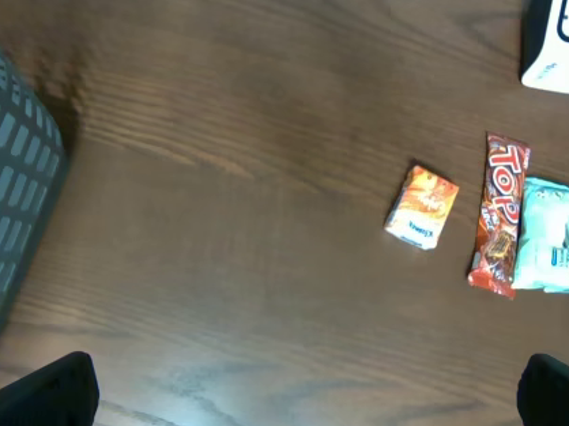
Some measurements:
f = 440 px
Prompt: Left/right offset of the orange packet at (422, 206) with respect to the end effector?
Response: 12.1 cm to the right or so.

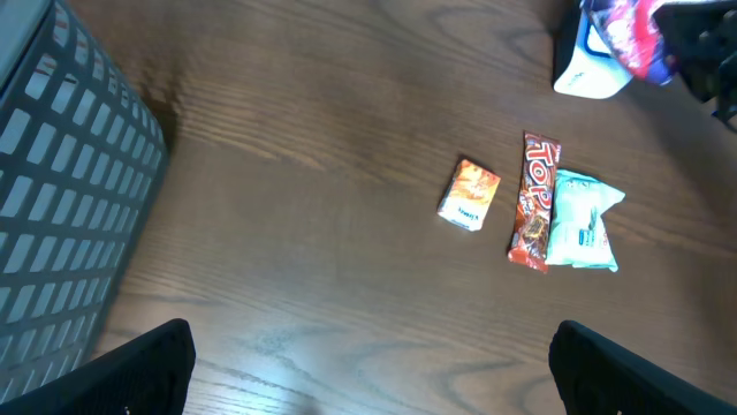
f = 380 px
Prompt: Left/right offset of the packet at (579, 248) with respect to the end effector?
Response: 25.3 cm to the right or so.

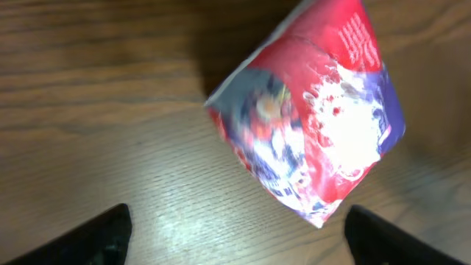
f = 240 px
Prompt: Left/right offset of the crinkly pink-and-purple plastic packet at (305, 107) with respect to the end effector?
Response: 3.8 cm to the right or so.

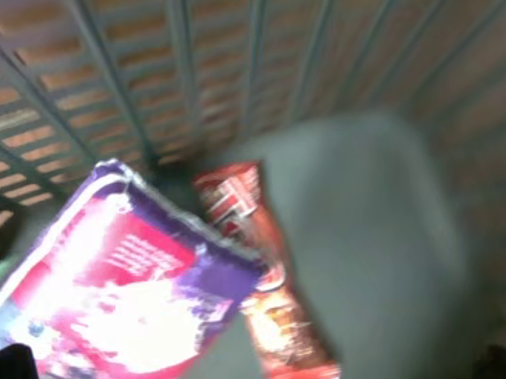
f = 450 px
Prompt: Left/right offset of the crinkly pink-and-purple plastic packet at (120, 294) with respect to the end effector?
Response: 7.5 cm to the left or so.

